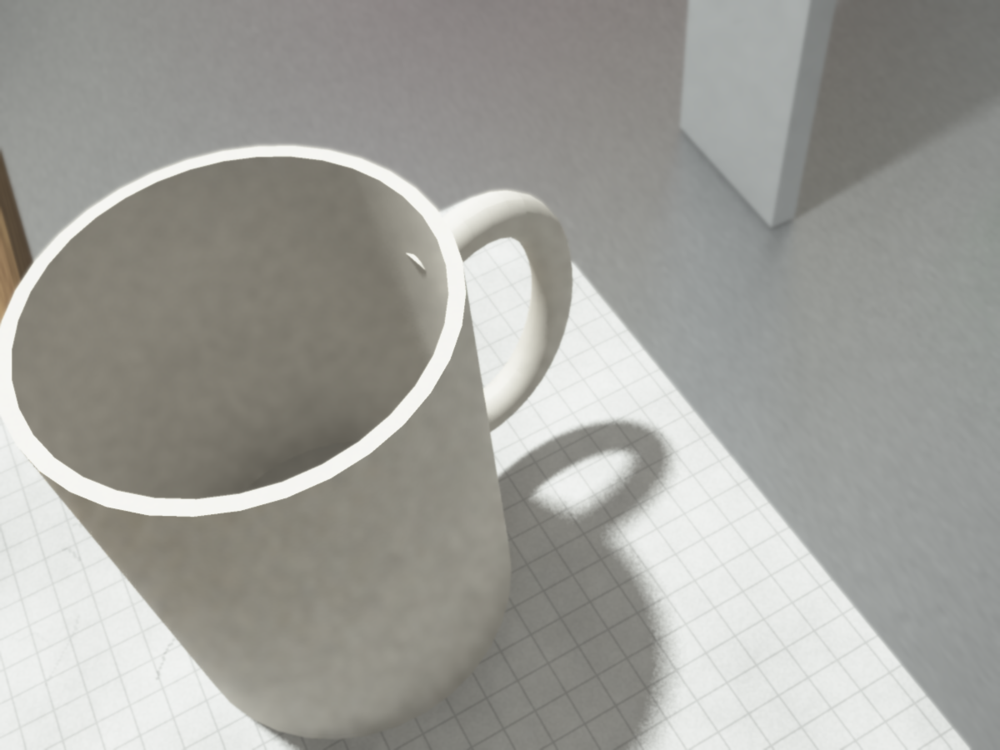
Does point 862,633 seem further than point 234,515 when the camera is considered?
Yes

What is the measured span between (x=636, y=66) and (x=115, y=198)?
67.62 inches

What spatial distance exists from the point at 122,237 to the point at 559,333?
0.104 meters

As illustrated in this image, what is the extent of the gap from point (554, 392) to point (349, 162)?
0.115 m

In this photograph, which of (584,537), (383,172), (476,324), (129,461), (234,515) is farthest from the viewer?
(476,324)

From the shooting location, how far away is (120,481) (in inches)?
9.12

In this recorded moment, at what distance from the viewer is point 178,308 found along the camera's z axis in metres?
0.236

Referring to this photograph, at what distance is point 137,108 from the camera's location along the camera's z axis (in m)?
1.870

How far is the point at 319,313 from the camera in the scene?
0.252 m

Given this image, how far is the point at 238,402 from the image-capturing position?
0.268 metres

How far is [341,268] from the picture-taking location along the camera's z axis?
0.237 metres

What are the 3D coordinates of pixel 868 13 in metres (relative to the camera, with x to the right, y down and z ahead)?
(0.634, -0.621, 1.859)

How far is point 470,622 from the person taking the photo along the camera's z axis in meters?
0.242

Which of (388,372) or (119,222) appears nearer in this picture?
(119,222)

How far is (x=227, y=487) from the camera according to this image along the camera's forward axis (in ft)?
0.927

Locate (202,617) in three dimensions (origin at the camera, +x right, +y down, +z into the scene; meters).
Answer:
(-0.055, 0.045, 0.200)

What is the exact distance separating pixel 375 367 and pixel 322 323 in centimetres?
1.9
